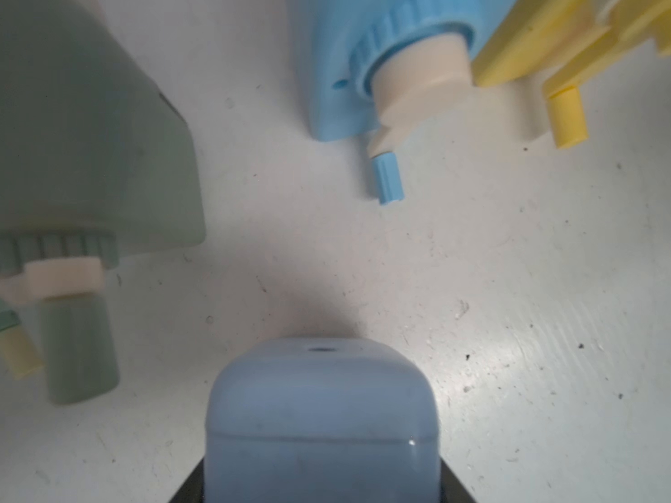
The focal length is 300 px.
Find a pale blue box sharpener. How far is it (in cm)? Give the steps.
Pixel: (320, 406)
Edge pixels: (206, 431), (438, 431)
Apparent size = 438 - 206 = 232 px
True size ≈ 5.0 cm
Distance = focal length × true size / apparent size = 300 × 5.0 / 232 = 6.5 cm
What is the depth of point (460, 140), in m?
0.147
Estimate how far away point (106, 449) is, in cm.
15.7
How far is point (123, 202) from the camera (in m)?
0.081
